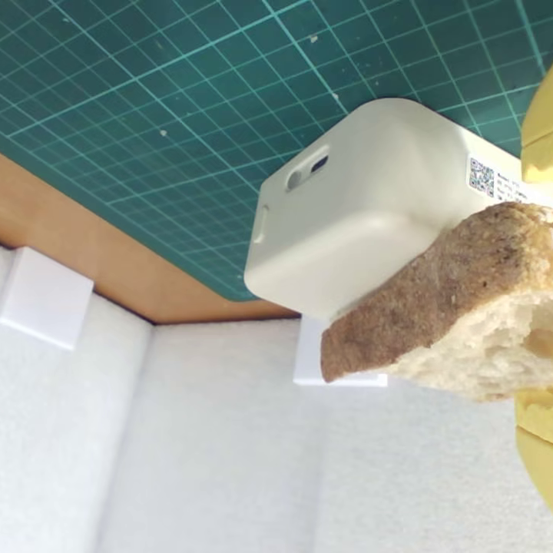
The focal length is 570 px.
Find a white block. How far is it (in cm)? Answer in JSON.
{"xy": [44, 293], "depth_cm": 49.2}
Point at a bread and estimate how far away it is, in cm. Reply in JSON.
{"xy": [523, 344], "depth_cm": 23.2}
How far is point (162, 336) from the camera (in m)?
0.59
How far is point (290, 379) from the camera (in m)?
0.47
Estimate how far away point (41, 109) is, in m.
0.29
